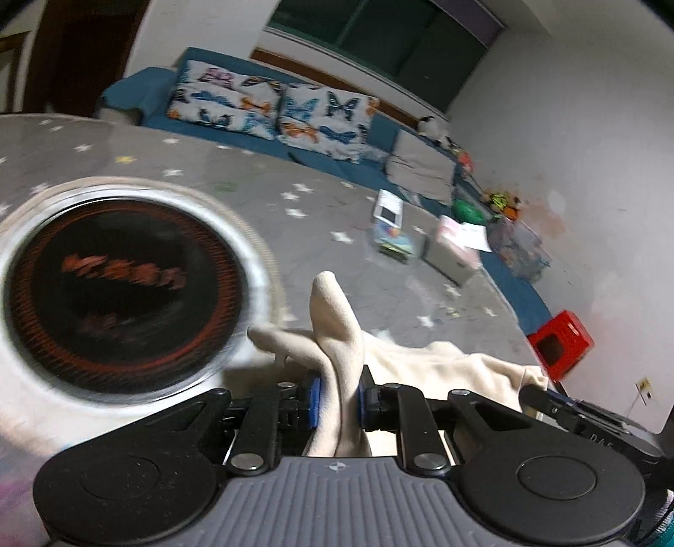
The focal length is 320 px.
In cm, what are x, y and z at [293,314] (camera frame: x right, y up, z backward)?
(-4.1, -1.7, -28.1)

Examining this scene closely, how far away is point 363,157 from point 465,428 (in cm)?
220.8

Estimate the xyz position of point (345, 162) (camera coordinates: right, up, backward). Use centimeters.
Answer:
(4.3, 85.8, -188.9)

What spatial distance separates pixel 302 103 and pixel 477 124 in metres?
1.82

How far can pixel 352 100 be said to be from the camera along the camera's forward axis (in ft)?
5.66

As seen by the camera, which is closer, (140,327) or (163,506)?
(163,506)

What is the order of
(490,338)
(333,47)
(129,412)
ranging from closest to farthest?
(129,412) < (490,338) < (333,47)

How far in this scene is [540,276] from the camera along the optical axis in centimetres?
190.4

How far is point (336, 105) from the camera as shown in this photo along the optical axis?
170.2 centimetres

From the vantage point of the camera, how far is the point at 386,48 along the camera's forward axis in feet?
7.15

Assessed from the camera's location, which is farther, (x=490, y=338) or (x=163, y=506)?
(x=490, y=338)

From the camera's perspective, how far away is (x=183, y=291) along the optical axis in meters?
0.24

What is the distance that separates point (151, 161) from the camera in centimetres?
34.3

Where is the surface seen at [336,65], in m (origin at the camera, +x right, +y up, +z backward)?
(-0.020, 1.843, -2.011)

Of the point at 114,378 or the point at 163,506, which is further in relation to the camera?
the point at 114,378

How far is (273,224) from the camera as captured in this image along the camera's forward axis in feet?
1.21

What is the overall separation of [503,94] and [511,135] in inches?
19.87

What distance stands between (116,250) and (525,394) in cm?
39.7

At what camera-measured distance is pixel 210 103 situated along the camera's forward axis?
1328mm

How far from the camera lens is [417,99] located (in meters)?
2.48

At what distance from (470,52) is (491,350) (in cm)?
339.7

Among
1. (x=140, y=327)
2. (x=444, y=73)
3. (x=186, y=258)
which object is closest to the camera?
(x=140, y=327)

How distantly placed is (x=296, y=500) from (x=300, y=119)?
1969 mm
